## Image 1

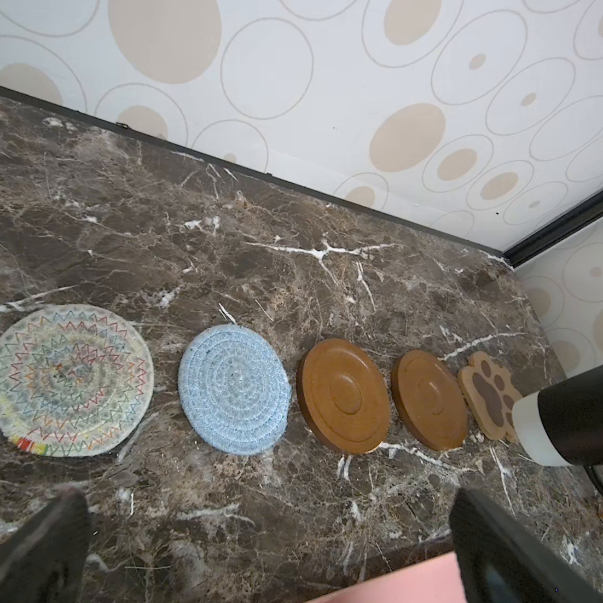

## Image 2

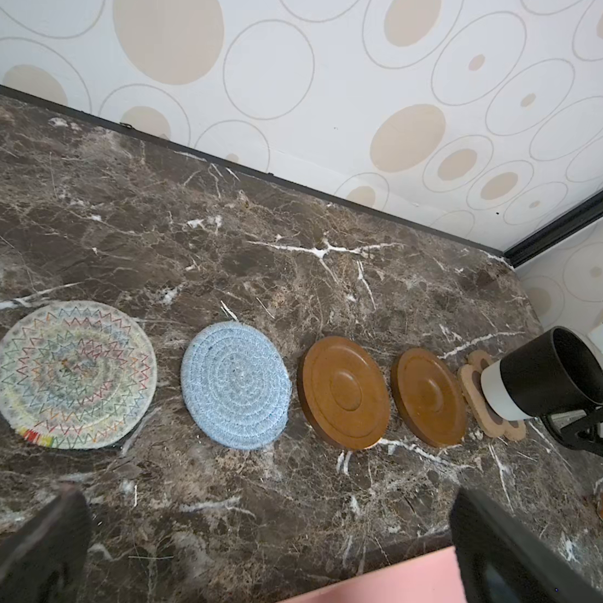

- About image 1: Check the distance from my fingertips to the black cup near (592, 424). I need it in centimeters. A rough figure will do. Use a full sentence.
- The straight-line distance between the gripper tips and the black cup near (592, 424) is 39 centimeters.
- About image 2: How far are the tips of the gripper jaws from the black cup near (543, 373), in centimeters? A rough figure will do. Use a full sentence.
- From the end effector fingertips to the black cup near (543, 373) it is 44 centimeters.
